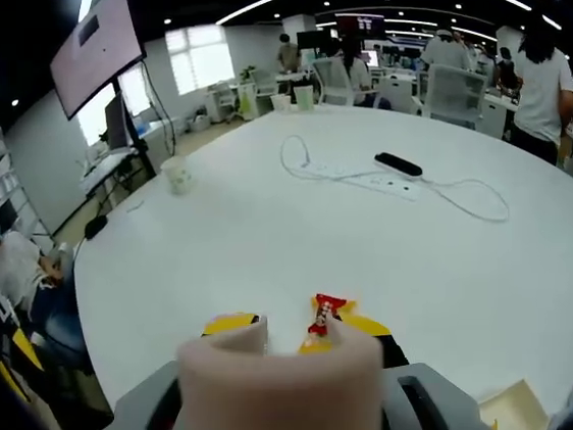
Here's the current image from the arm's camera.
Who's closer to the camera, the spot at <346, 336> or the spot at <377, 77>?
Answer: The spot at <346, 336> is the nearer one.
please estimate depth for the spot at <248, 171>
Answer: Looks like 52cm.
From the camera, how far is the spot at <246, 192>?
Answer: 45cm or so.
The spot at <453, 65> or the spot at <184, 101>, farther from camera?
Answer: That's the spot at <184, 101>.
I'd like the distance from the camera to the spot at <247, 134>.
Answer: 77cm or so.
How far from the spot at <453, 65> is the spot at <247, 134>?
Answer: 197cm or so.
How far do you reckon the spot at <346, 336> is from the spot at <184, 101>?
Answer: Approximately 517cm.
